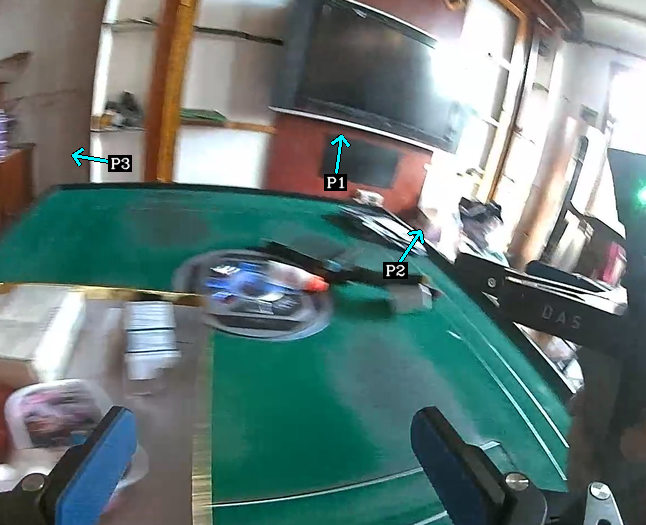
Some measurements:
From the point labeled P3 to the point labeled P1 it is 55.7 inches.
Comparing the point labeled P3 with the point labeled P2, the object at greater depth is the point labeled P2.
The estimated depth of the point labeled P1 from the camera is 70.9 inches.
